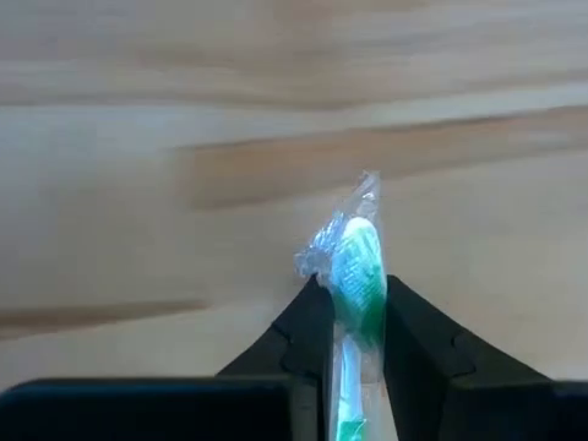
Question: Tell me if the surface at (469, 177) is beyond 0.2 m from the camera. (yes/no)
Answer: no

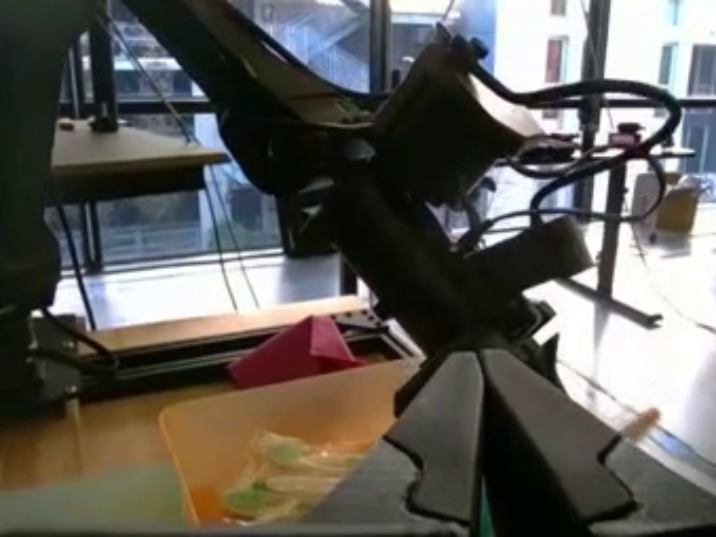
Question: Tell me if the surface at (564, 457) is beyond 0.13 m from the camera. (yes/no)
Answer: no

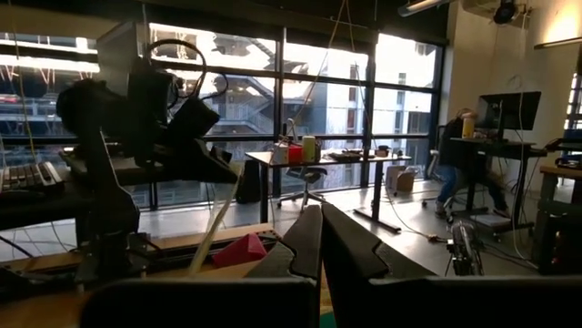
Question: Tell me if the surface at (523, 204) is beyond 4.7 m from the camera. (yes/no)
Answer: no

